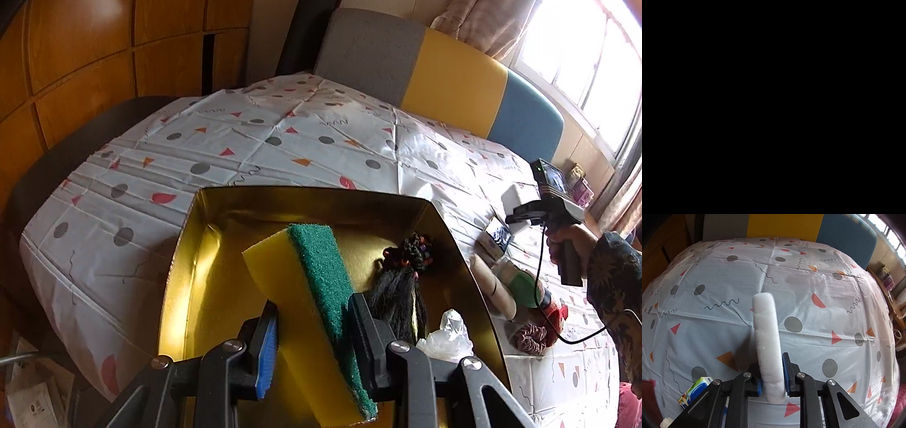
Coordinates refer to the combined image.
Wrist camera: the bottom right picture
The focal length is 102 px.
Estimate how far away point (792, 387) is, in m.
0.069
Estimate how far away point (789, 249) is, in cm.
28.2
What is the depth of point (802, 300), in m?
0.186
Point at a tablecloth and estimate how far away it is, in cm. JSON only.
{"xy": [807, 321], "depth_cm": 16.7}
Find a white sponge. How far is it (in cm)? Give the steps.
Location: (767, 339)
Endpoints: (756, 350), (780, 347)
Size in the image = √((780 − 756)² + (350 − 347)²) = 24 px
Actual size ≈ 2.0 cm
Distance from the camera = focal length × actual size / size in the image = 102 × 2.0 / 24 = 8.5 cm
